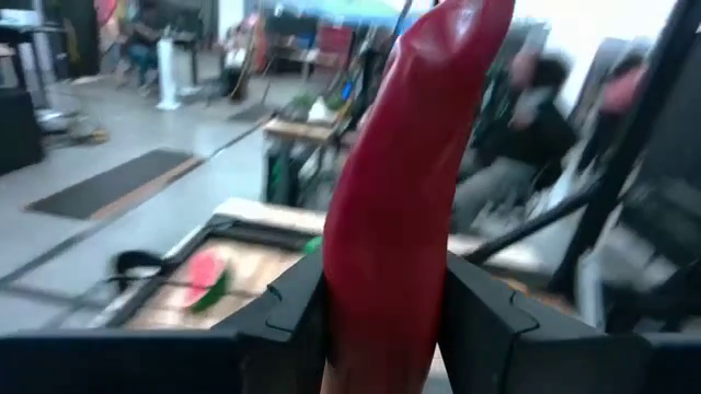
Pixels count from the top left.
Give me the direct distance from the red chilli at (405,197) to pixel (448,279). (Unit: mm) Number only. 24
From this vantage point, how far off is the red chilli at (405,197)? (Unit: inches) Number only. 3.0
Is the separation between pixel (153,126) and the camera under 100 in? No
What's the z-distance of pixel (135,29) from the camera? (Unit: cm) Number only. 513.5
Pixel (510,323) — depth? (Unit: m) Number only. 0.061
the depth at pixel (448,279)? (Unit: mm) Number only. 84
